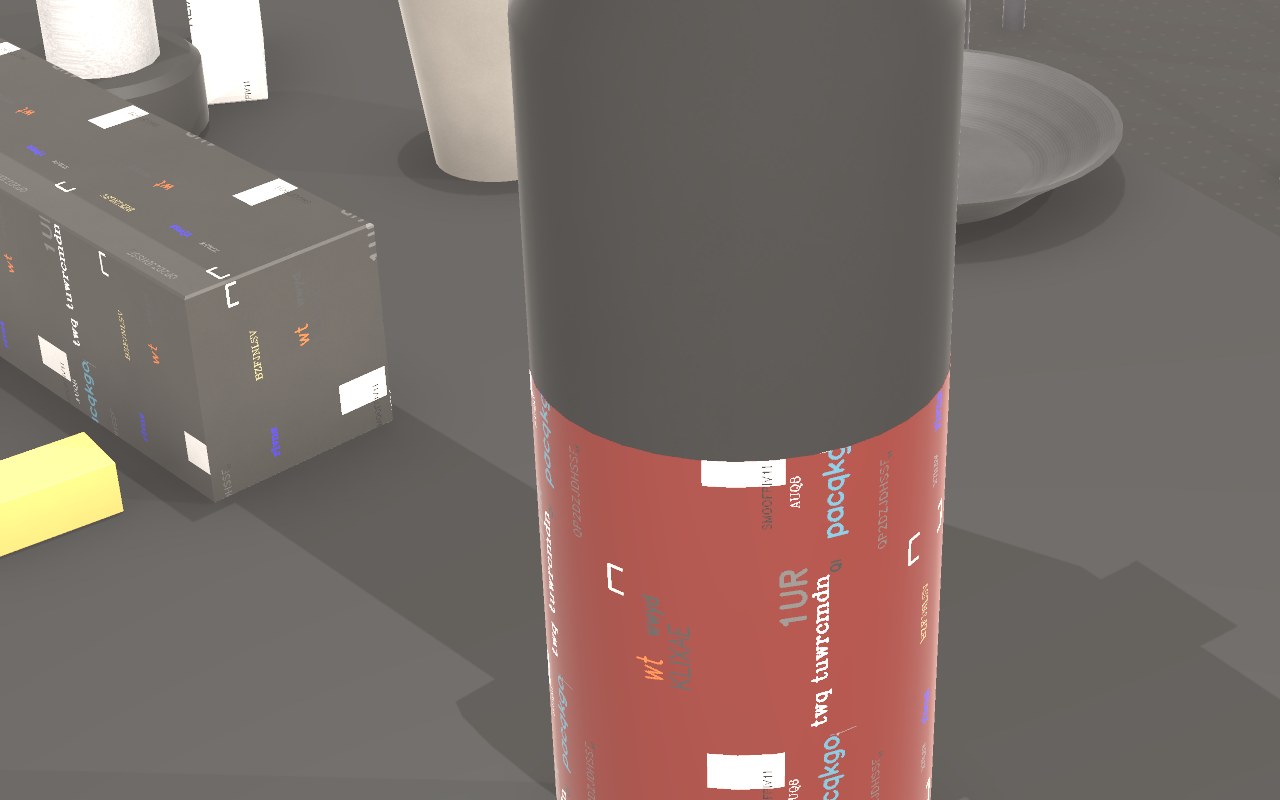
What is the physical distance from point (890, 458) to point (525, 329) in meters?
0.37

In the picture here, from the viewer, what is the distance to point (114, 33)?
92.9 centimetres

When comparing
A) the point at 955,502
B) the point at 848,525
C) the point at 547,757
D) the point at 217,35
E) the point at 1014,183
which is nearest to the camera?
the point at 848,525

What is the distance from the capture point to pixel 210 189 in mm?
746

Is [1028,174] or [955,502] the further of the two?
[1028,174]

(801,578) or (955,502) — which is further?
(955,502)

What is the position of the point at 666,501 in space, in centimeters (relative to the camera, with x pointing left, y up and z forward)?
(-0.5, -2.0, 44.5)

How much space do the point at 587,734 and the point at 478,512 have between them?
22.3 cm

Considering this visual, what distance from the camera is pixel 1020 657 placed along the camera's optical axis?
636 mm

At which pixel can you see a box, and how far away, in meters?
(180, 286), 0.686 meters

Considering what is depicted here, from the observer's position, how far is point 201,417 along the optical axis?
701 millimetres

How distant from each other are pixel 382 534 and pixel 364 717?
0.09m

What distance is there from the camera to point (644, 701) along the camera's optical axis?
18.65 inches

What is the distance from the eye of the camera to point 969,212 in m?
0.85

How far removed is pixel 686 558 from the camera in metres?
0.45

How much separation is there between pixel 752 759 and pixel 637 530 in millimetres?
59

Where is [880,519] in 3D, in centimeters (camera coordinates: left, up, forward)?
(-4.8, -2.4, 45.5)

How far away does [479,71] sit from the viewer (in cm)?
88.8
